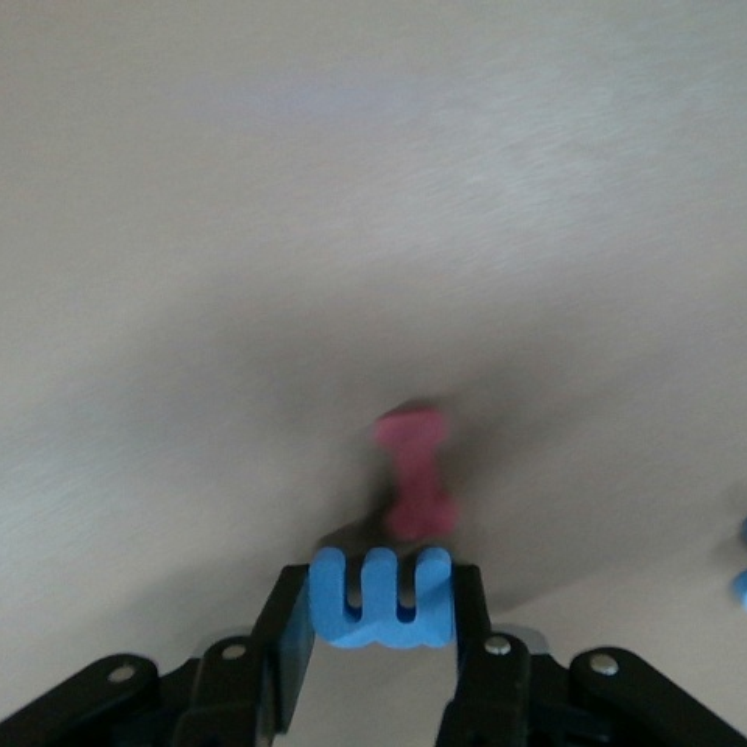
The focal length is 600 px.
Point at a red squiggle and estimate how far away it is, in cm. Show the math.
Pixel: (417, 476)
Opposite edges: (407, 408), (425, 538)
Span in the image = √((425 - 407)² + (538 - 408)²) = 131 px
True span ≈ 3.3 cm
Distance = focal length × true span / span in the image = 600 × 3.3 / 131 = 15.1 cm
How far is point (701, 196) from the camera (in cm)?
14.4
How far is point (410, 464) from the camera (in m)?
0.15
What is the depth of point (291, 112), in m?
0.14
